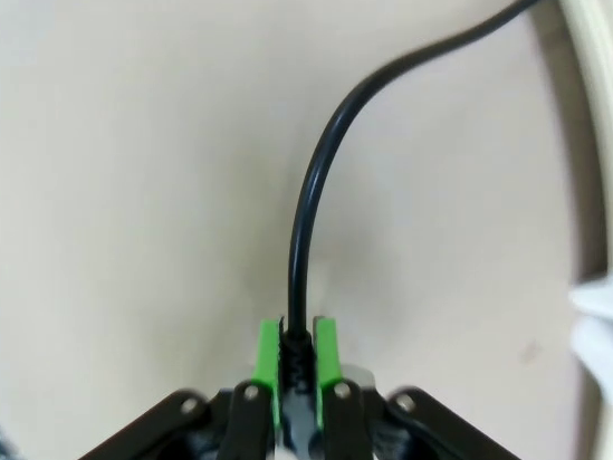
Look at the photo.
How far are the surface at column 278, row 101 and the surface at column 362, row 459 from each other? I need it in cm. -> about 15.2 centimeters
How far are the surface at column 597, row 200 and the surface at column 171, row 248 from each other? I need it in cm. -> about 26.1 centimeters
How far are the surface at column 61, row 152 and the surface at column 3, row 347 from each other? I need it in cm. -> about 12.4 centimeters
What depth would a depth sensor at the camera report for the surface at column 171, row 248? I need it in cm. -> about 18.7 centimeters
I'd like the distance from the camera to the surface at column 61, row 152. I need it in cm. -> about 17.0 centimeters
